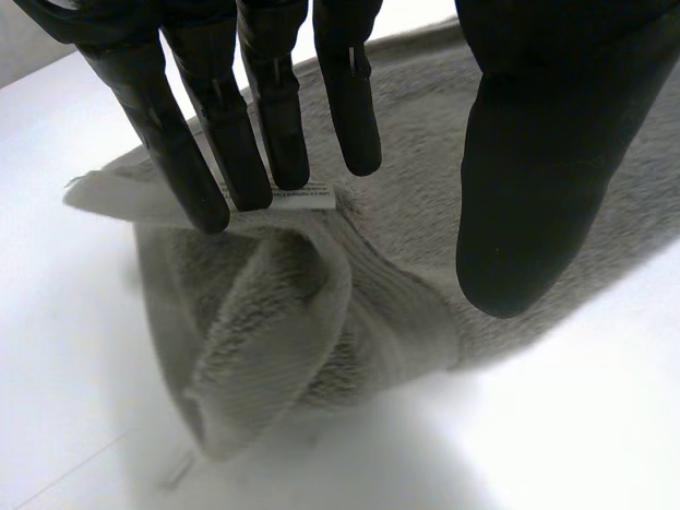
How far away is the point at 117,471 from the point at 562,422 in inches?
6.67

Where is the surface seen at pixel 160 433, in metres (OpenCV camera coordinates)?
(-0.074, 0.074, 0.175)

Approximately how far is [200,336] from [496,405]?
0.129 m

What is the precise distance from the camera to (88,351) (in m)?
0.215

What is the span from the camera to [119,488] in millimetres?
165

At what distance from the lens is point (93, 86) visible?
0.451 metres

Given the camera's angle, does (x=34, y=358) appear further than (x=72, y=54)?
No

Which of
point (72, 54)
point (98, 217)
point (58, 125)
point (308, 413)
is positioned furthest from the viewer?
point (72, 54)

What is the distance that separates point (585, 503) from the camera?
0.126 metres

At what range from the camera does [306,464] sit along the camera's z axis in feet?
0.499

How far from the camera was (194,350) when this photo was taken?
194 millimetres

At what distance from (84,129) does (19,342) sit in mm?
230

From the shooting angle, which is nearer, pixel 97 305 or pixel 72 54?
pixel 97 305

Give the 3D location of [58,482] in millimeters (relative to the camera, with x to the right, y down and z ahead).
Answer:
(-116, 94, 174)

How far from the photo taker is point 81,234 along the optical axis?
0.284 metres

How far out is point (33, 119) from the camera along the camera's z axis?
43.6 cm

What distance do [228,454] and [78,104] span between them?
416mm

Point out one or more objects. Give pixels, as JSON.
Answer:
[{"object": "white label", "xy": [306, 197]}]
